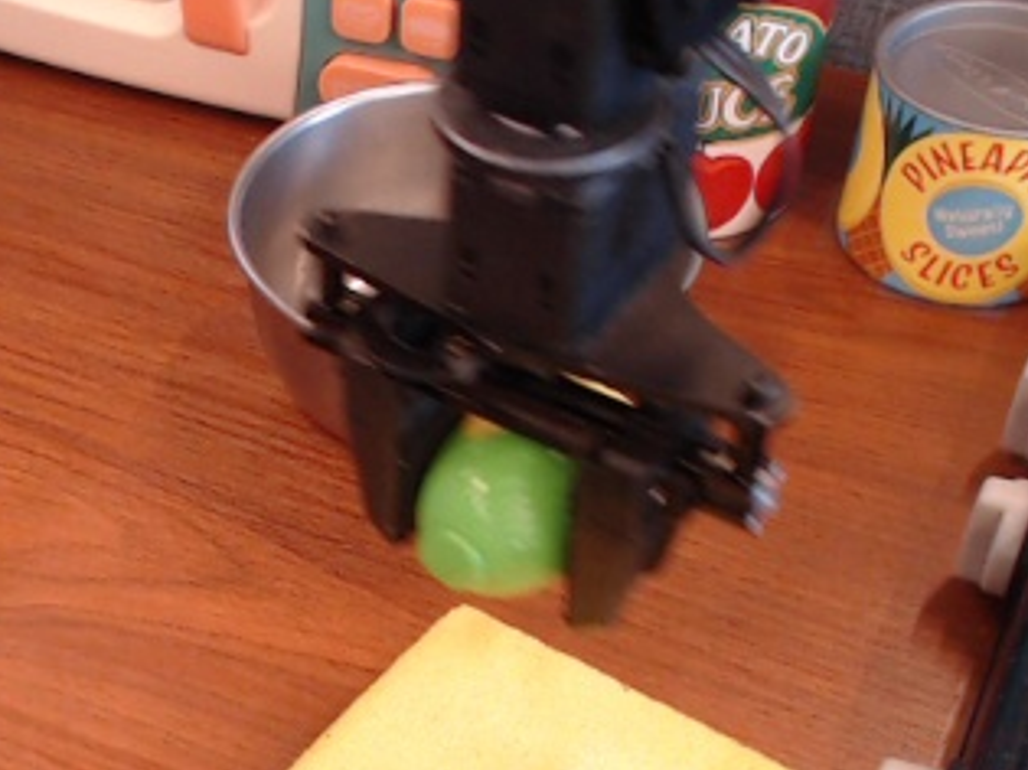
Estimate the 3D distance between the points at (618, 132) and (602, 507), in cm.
7.4
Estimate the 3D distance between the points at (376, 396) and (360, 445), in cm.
1.6
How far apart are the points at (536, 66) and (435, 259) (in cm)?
6.4
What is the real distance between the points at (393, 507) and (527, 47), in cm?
11.6
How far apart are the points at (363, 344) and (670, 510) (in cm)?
6.8
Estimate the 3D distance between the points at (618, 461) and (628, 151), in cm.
6.1
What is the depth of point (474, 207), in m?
0.351
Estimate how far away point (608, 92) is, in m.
0.326
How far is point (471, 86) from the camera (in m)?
0.336
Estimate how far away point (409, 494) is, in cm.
41.3
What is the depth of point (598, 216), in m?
0.343
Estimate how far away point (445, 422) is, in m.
0.414
